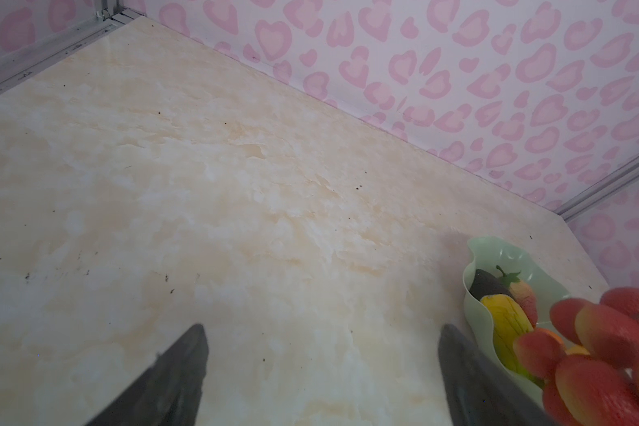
From the fingertips, how far forward (along the gripper axis) is the dark avocado? Give it in centimeters. Return JSON.
Answer: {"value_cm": 21.2}
can u tell if the fruit bowl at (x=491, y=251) is left or right of gripper
Return JSON.
Answer: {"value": "right"}
Please report the left/right offset of the strawberry at (x=521, y=291) from the gripper. Give it in centimeters. Return JSON. Positive means right.
Answer: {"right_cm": 28.5}
How far do the fingertips need to slide left or right to match up with the dark avocado? Give it in centimeters. Return JSON. Count right as positive.
Answer: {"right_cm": 22.8}
How far in front of the end effector tip, along its axis, is the strawberry at (x=521, y=291)? Give it in centimeters. Return JSON.
Answer: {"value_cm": 21.5}
